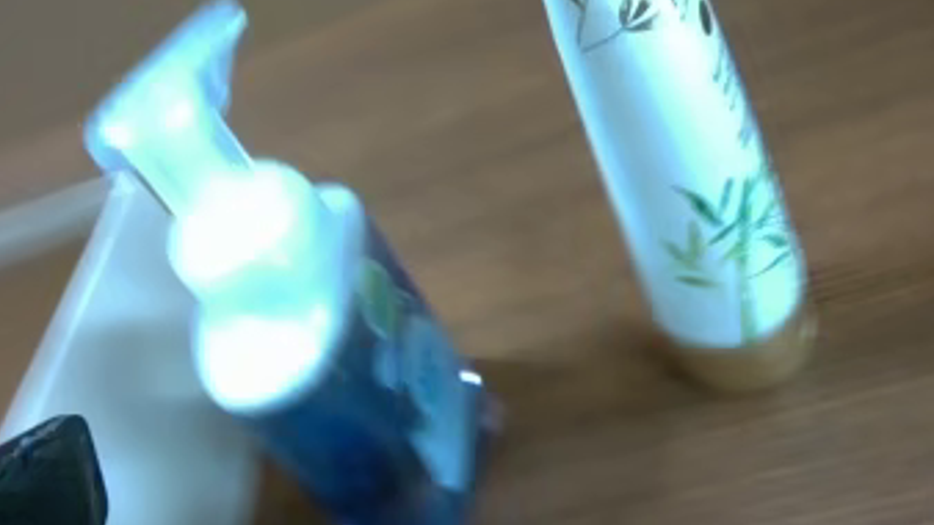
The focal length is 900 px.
side offset the white tube at <653, 73> (millimetres) ... right by 22
depth to the white tube at <653, 73> (millimetres) ... 208
